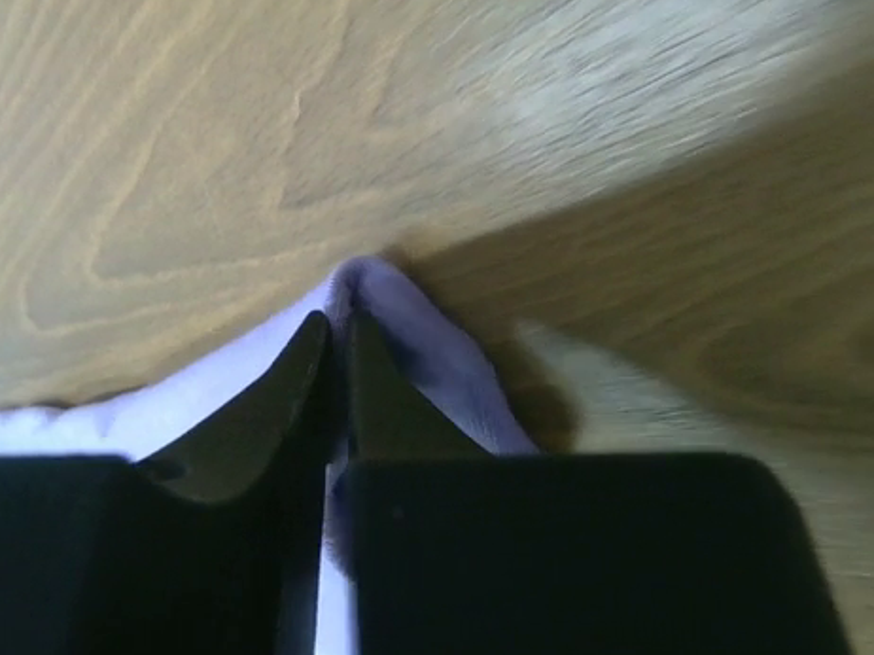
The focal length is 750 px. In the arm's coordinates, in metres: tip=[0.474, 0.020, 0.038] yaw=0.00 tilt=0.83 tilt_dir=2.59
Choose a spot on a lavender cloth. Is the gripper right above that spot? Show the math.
Lavender cloth: pixel (449, 362)
Spot straight below the gripper: (375, 306)
Error right in the picture ≈ 0.018 m
Error up in the picture ≈ -0.007 m
Picture right, in the arm's axes = (cos(yaw), sin(yaw)) = (cos(0.00), sin(0.00)) = (1.000, 0.000)
Picture up, in the arm's axes = (-sin(yaw), cos(yaw)) = (0.000, 1.000)
Move = error right × picture right + error up × picture up = 0.018 × (1.000, 0.000) + (-0.007) × (0.000, 1.000) = (0.018, -0.007) m
Goal = tip + move = (0.474, 0.020) + (0.018, -0.007) = (0.492, 0.013) m
Distance to move = √(0.018² + (-0.007)²) = 0.019 m
Lined up (within 0.02 m)? 0.019 < 0.02, so yes
